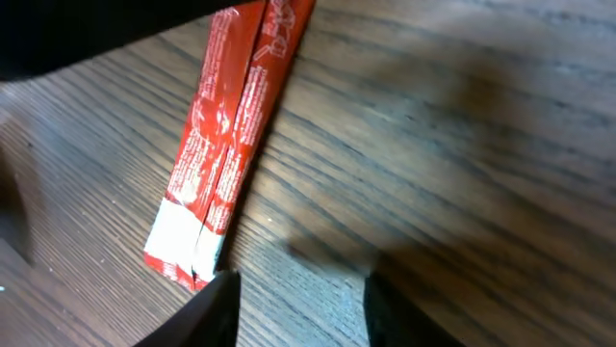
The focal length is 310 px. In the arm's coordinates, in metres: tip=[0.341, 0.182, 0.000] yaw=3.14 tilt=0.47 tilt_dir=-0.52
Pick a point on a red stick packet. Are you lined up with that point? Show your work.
Red stick packet: at (257, 28)
Where the gripper would land: (318, 270)
Error right in the picture ≈ -0.018 m
Error up in the picture ≈ 0.076 m
Picture right, in the arm's axes = (cos(yaw), sin(yaw)) = (cos(3.14), sin(3.14)) = (-1.000, 0.002)
Picture up, in the arm's axes = (-sin(yaw), cos(yaw)) = (-0.002, -1.000)
Move = error right × picture right + error up × picture up = -0.018 × (-1.000, 0.002) + 0.076 × (-0.002, -1.000) = (0.018, -0.076) m
Target = tip + move = (0.341, 0.182) + (0.018, -0.076) = (0.359, 0.106) m
Length of the move = √(0.018² + (-0.076)²) = 0.078 m
Lined up (within 0.02 m)? 0.078 ≥ 0.02, so no
